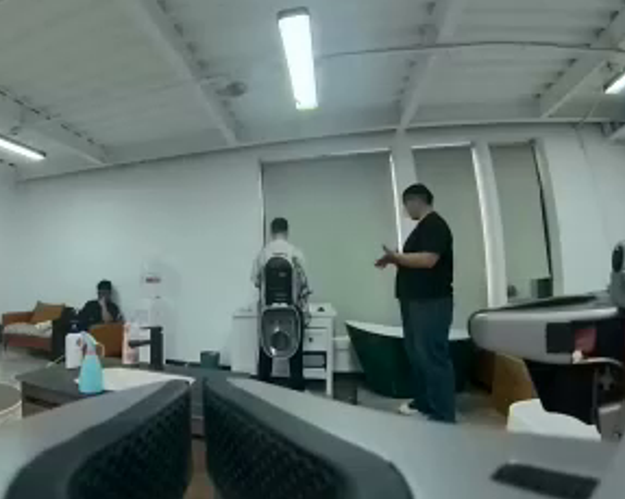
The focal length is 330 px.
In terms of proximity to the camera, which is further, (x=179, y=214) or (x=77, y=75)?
(x=179, y=214)

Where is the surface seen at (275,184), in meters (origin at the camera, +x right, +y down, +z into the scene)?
(-0.404, -0.751, 3.784)

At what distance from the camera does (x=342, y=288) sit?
3.758 meters

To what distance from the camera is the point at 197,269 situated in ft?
11.826

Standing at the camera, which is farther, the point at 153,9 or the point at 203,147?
the point at 203,147

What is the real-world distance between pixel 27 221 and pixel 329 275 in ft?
14.149

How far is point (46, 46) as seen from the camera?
5.024 feet

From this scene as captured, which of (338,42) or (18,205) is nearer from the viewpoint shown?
(338,42)

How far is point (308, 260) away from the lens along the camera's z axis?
3750 mm

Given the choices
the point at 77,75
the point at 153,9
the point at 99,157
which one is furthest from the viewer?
the point at 99,157

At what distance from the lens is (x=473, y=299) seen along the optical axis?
3.765 m

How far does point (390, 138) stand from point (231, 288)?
2453 mm

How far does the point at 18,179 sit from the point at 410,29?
5.405m

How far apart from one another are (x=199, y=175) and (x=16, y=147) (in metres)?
2.110

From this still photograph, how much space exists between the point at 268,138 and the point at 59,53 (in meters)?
2.287

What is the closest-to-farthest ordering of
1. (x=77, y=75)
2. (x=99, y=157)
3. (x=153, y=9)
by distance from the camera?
(x=153, y=9), (x=77, y=75), (x=99, y=157)

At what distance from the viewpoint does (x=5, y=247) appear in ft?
11.199

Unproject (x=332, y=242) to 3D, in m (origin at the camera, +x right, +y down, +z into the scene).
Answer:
(0.217, -0.070, 3.772)

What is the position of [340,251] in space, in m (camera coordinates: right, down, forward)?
(0.311, 0.025, 3.773)

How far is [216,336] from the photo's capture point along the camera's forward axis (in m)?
3.559

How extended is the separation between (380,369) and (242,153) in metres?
2.673

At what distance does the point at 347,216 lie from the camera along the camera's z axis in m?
3.792

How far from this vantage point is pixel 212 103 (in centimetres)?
257.9
